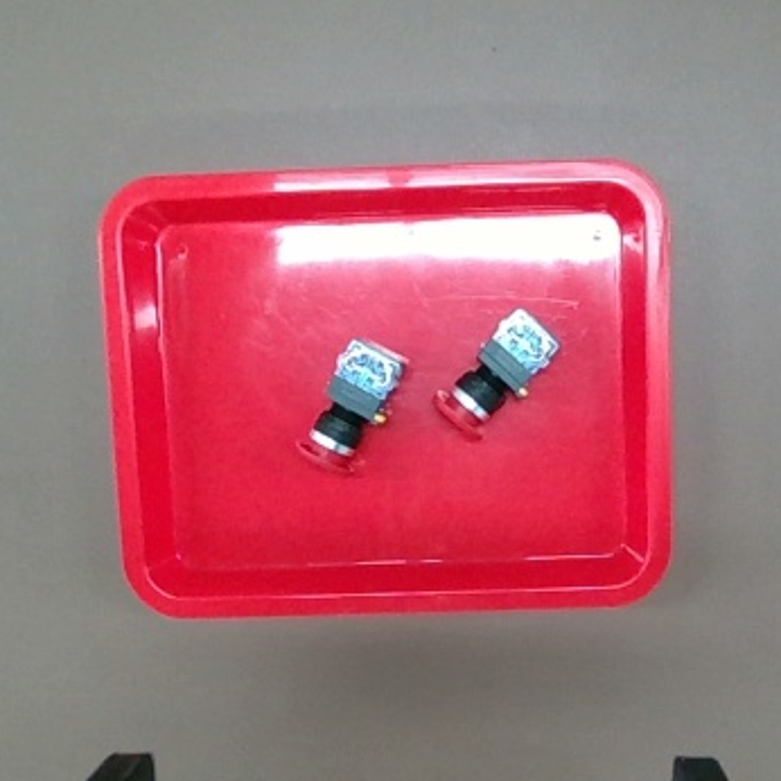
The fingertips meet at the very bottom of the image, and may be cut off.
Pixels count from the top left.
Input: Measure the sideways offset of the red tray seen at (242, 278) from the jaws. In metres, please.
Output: Left: 0.132 meters.
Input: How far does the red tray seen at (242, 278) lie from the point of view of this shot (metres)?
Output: Around 0.538 meters.
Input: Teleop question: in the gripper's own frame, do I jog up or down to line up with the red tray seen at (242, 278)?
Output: Up.
